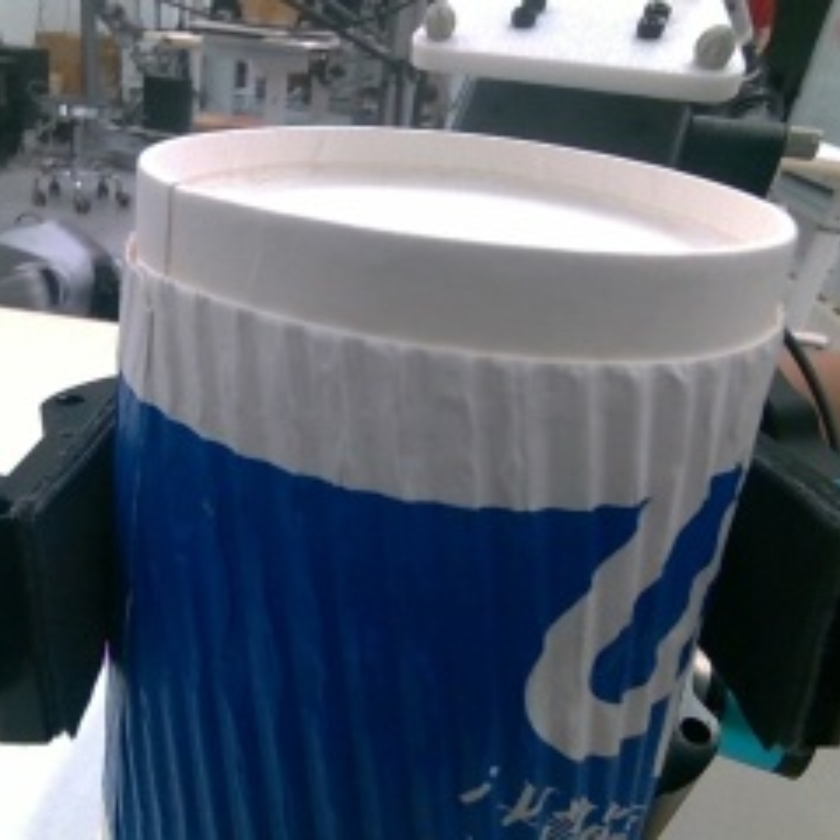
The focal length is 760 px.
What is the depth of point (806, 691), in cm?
7.6
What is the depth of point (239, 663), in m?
0.07
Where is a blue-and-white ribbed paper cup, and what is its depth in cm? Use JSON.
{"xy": [456, 320], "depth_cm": 5.6}
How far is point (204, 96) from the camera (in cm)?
484.3
